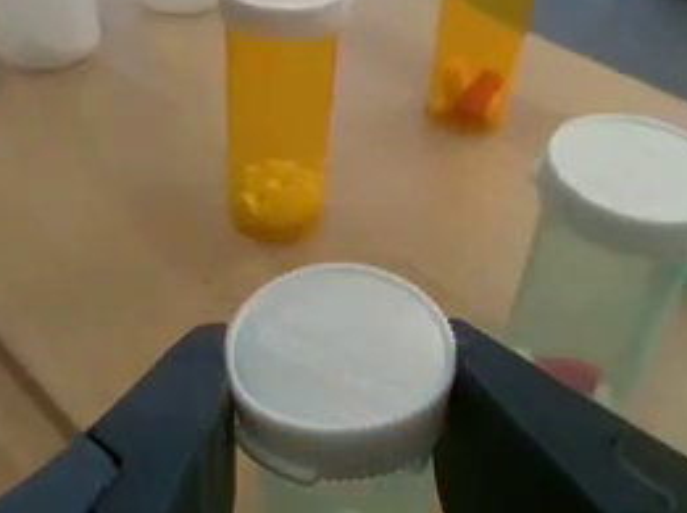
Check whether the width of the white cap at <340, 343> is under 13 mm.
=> no
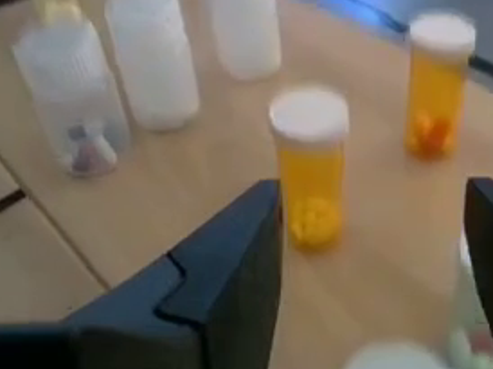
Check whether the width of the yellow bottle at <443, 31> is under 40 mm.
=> yes
